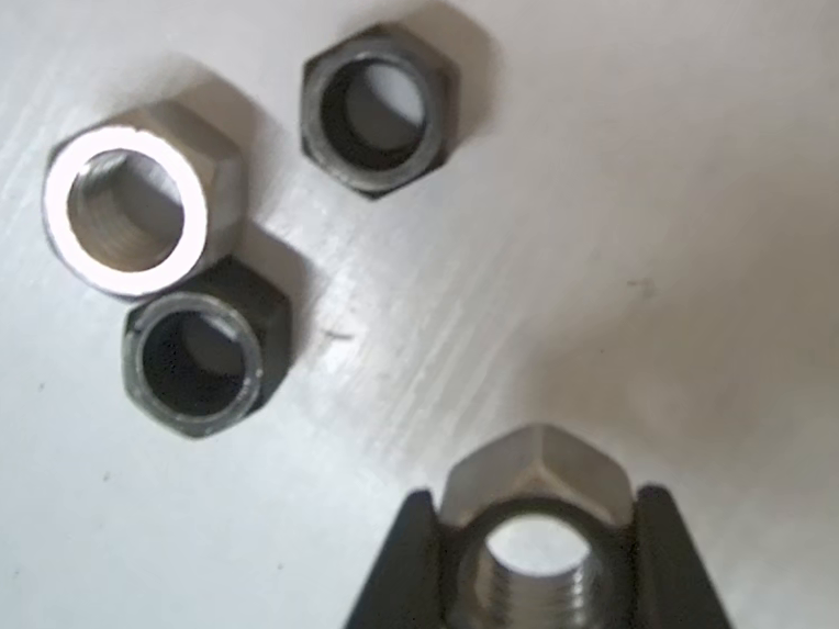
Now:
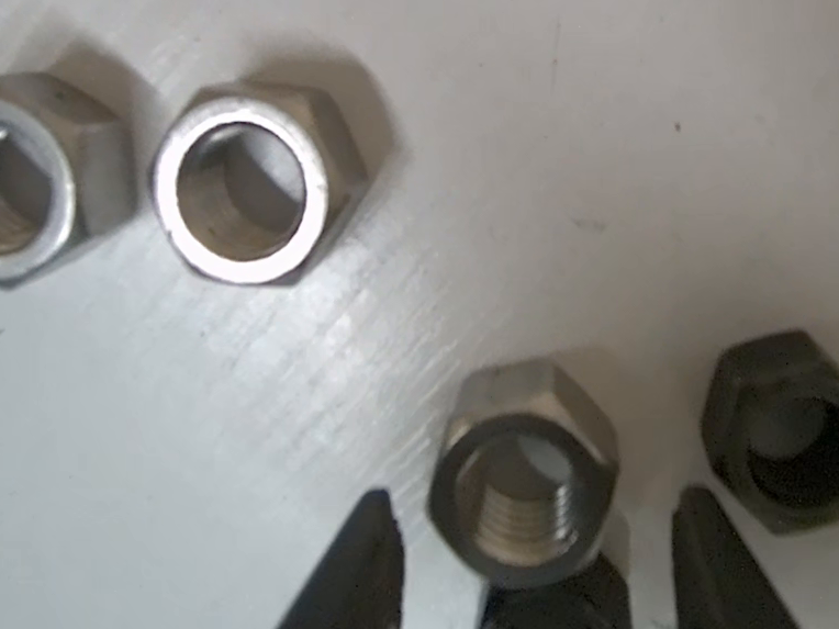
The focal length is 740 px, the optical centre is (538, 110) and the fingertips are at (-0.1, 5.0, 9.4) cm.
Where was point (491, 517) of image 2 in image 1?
[120, 241]
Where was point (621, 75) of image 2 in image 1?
out of view
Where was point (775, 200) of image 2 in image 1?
out of view
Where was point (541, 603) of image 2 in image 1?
[173, 306]
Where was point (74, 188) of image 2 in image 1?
out of view
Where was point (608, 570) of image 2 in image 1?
[235, 266]
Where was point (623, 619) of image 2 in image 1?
[259, 317]
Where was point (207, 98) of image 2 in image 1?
out of view
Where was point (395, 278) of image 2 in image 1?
[12, 47]
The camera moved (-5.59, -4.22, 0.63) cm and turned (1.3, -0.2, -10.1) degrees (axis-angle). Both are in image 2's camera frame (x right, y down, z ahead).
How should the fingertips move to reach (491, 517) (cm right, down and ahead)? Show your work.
Match in image 1: (120, 241)
Lens distortion: small
Corrected for the turn = (120, 241) rotated by (-1.3, 0.2, 10.1) degrees = (104, 183)
Shift in x = 104 - 491 = -387 px
Pixels from centre = 104 - 538 = -434 px
Depth = (focal length * move right - pixels from centre * move ahead) / shift = (740 * (-5.59) - (-434) * 0.63) / (-387) = (-4136.6 - (-273.42)) / (-387) = -3863.18 / (-387) = 10.0 cm
Right of the camera ≈ -0.6 cm
Down from the camera ≈ 5.2 cm
Offset = (right, down, depth) - fingertips = (-0.6, 5.2, 10.0) - (-0.1, 5.0, 9.4) = (-0.5, 0.2, 0.6) cm
Is that point where the fingertips would close? yes
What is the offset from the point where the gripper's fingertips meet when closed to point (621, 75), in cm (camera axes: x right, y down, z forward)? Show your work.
Match in image 1: out of view, so can't triangulate
Estimated depth ≈ 10.1 cm
Right of the camera = (x - centre x) * depth / focal length = (621 - 538) * 10.1 / 740 = 1.1 cm
Down from the camera = (y - centre y) * depth / focal length = (75 - 110) * 10.1 / 740 = -0.5 cm
Offset = (right, down, depth) - fingertips = (1.1, -0.5, 10.1) - (-0.1, 5.0, 9.4) = (1.2, -5.5, 0.7) cm
Is that point where the fingertips would close? no
